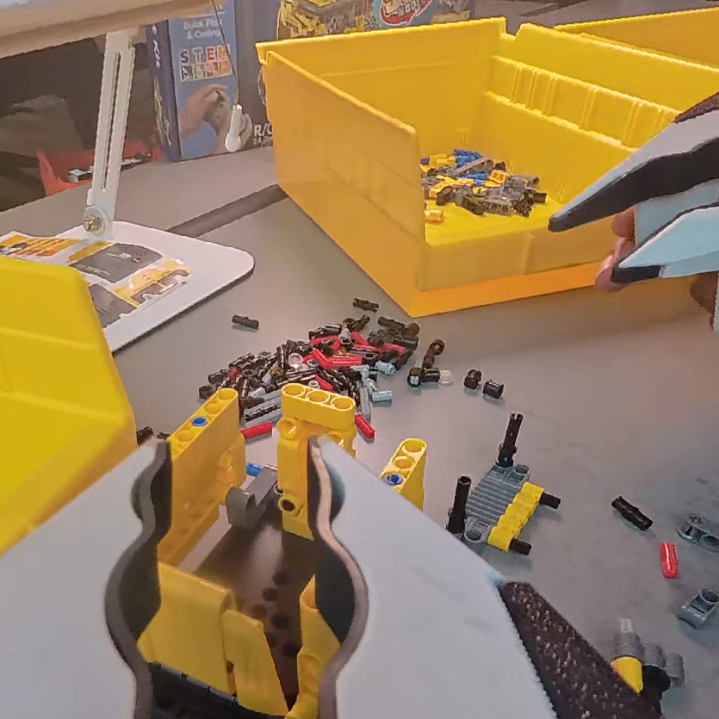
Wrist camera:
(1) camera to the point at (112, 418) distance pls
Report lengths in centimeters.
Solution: 24.6 centimeters
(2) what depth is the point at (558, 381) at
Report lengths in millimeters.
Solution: 381 millimeters
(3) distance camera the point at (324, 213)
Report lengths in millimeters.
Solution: 538 millimeters
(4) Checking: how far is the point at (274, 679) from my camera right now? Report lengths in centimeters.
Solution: 15.6 centimeters
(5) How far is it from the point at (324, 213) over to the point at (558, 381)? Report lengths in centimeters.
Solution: 23.3 centimeters
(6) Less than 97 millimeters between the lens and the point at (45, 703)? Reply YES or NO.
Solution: YES
